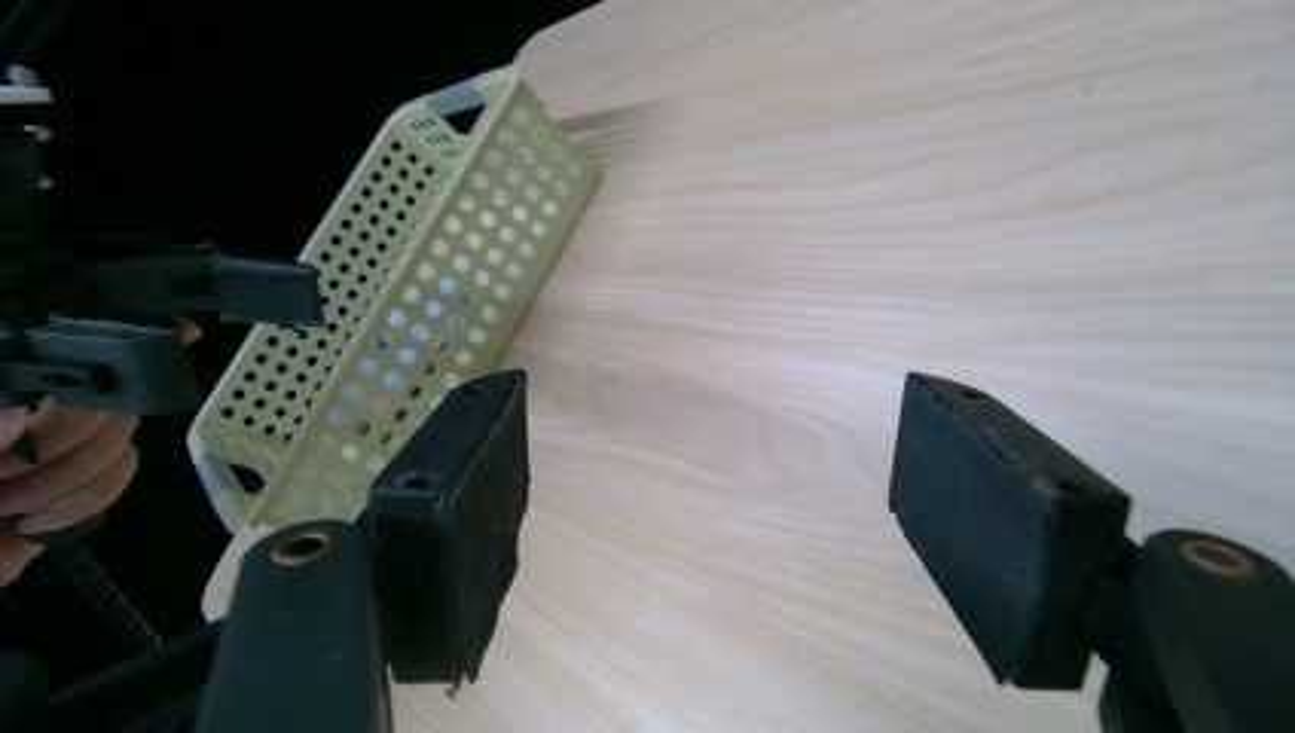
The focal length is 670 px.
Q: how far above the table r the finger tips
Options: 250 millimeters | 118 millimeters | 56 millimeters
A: 118 millimeters
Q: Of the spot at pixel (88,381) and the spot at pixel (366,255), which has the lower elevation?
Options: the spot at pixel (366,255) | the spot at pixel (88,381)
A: the spot at pixel (366,255)
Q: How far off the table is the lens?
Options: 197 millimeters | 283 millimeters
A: 197 millimeters
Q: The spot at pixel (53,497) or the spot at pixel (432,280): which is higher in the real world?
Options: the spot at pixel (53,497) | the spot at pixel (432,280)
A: the spot at pixel (53,497)
